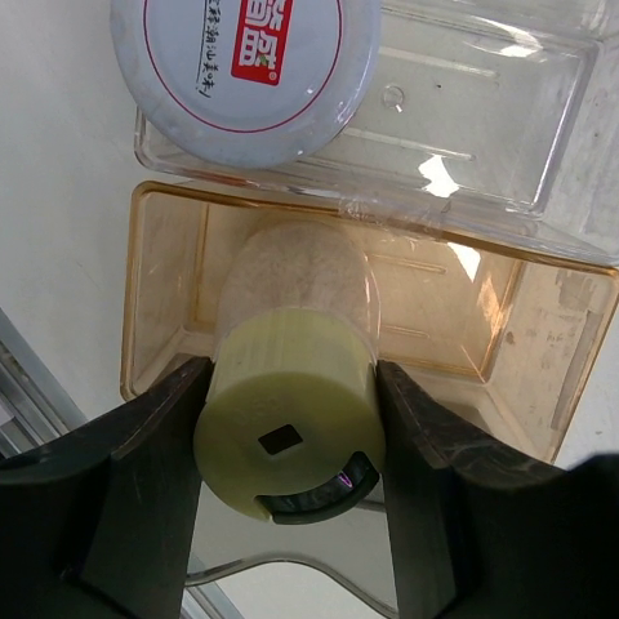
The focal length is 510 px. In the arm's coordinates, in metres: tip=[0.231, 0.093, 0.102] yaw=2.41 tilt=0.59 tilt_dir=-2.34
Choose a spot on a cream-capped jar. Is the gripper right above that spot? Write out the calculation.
Cream-capped jar: at (290, 439)
Spot straight below the gripper: (294, 371)
Offset right in the image ≈ 0.000 m
Offset up in the image ≈ 0.000 m
Image right, in the arm's axes = (cos(yaw), sin(yaw)) = (cos(2.41), sin(2.41)) = (-0.744, 0.668)
Image up, in the arm's axes = (-sin(yaw), cos(yaw)) = (-0.668, -0.744)
Move = offset right × image right + offset up × image up = 0.000 × (-0.744, 0.668) + 0.000 × (-0.668, -0.744) = (0.000, 0.000) m
Goal = tip + move = (0.231, 0.093) + (0.000, 0.000) = (0.231, 0.093) m
Length of the move = √(0.000² + 0.000²) = 0.000 m
Lined up (within 0.02 m)? 0.000 < 0.02, so yes
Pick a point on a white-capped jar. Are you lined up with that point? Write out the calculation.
White-capped jar: at (248, 58)
Spot straight below the gripper: (294, 371)
Offset right in the image ≈ -0.010 m
Offset up in the image ≈ 0.081 m
Image right, in the arm's axes = (cos(yaw), sin(yaw)) = (cos(2.41), sin(2.41)) = (-0.744, 0.668)
Image up, in the arm's axes = (-sin(yaw), cos(yaw)) = (-0.668, -0.744)
Move = offset right × image right + offset up × image up = -0.010 × (-0.744, 0.668) + 0.081 × (-0.668, -0.744) = (-0.047, -0.067) m
Goal = tip + move = (0.231, 0.093) + (-0.047, -0.067) = (0.184, 0.026) m
Length of the move = √((-0.047)² + (-0.067)²) = 0.082 m
Lined up (within 0.02 m)? 0.082 ≥ 0.02, so no
